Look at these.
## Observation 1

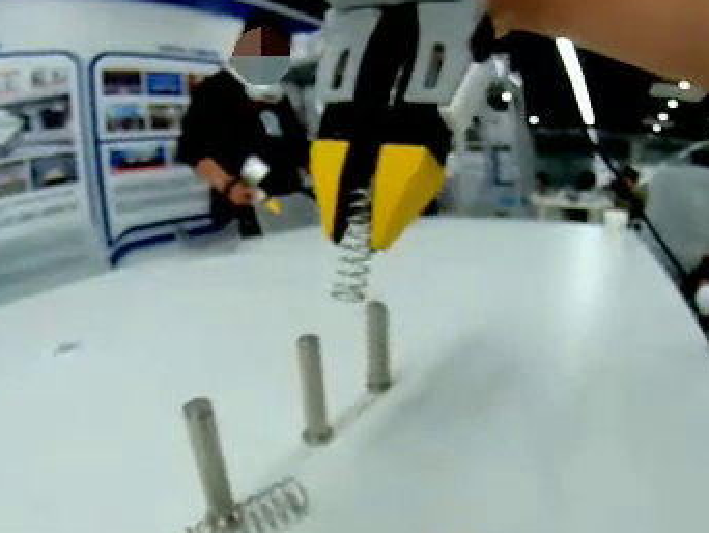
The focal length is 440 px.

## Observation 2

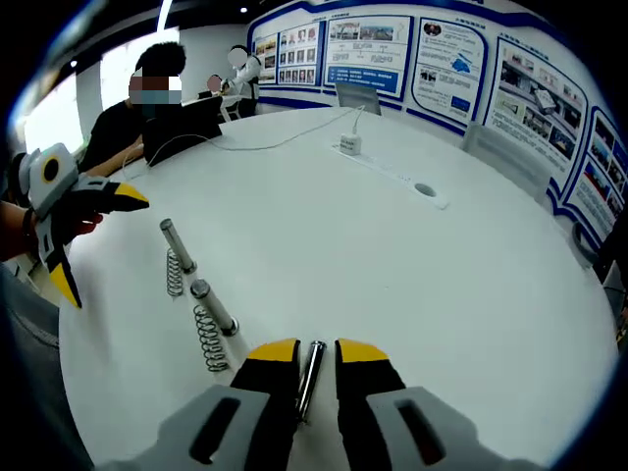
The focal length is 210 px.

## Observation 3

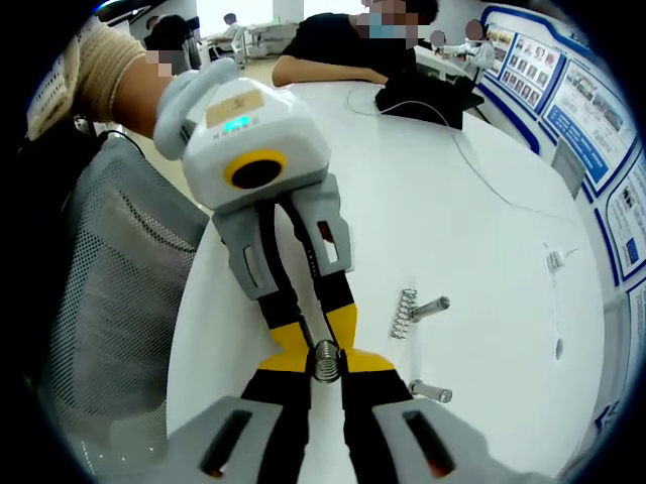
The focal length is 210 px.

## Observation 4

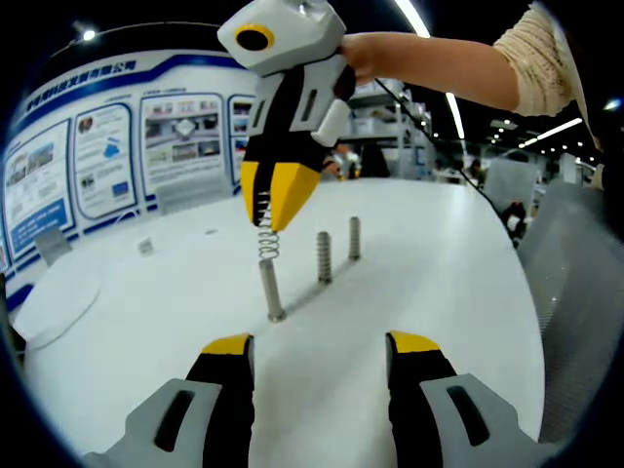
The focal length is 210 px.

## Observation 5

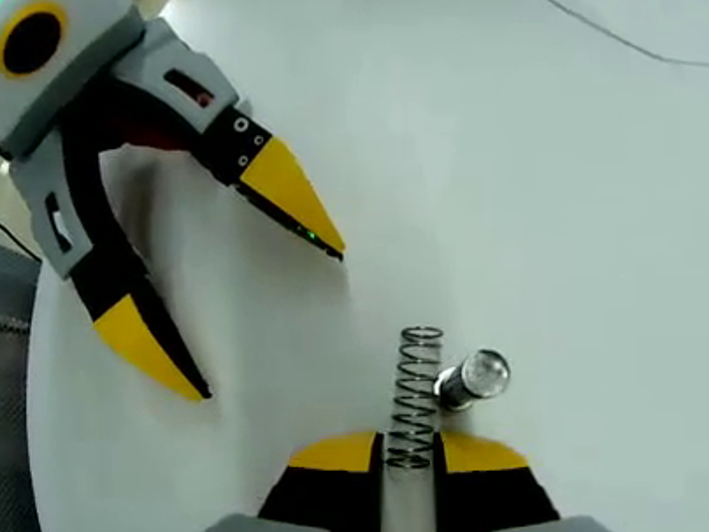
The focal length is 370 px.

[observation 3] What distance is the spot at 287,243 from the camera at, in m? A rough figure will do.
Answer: 0.2m
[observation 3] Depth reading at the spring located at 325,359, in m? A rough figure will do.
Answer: 0.1m
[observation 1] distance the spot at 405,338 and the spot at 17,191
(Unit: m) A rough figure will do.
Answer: 2.1m
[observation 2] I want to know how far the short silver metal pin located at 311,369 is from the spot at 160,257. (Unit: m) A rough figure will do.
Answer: 0.2m
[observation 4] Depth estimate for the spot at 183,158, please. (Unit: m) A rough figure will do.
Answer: 1.6m
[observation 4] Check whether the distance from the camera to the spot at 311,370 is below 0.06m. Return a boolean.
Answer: false
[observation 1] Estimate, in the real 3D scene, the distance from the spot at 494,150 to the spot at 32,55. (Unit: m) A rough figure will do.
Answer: 2.9m
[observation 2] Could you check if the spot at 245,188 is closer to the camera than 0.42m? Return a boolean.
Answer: true
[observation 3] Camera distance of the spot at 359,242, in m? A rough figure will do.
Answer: 0.2m
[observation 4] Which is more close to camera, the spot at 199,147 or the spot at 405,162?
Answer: the spot at 199,147
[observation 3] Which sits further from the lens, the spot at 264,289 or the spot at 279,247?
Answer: the spot at 279,247
